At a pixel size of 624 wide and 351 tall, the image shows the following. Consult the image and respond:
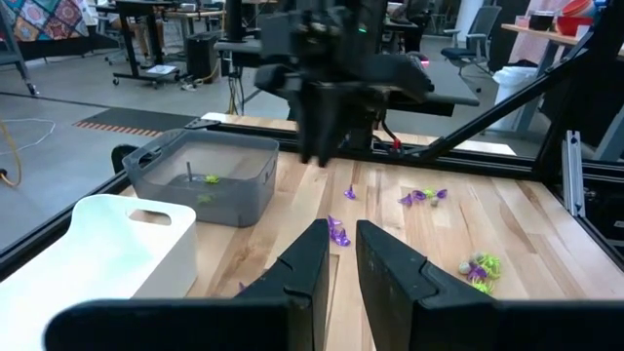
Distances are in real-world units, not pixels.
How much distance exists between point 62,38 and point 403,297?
6.416m

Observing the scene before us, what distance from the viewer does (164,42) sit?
15.455 feet

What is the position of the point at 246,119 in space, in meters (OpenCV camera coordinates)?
(-0.171, -0.147, 0.787)

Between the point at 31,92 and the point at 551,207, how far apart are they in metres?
4.650

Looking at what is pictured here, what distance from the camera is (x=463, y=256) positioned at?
41.2 centimetres

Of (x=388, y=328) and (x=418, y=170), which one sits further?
(x=418, y=170)

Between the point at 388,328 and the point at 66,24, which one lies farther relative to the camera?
the point at 66,24

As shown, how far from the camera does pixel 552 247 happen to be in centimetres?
43.6

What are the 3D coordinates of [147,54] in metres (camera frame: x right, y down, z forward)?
(-2.256, -1.678, 4.228)

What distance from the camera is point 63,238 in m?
0.323

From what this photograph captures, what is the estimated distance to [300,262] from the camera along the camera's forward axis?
2.86 inches

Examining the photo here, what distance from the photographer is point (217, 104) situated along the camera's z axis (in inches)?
136.03

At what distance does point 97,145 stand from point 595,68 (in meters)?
2.958

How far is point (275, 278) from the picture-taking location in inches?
2.57

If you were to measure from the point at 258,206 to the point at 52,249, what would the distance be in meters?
0.227

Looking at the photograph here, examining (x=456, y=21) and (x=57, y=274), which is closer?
(x=57, y=274)

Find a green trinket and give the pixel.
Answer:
[210, 180]

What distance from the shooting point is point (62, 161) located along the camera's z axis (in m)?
2.260
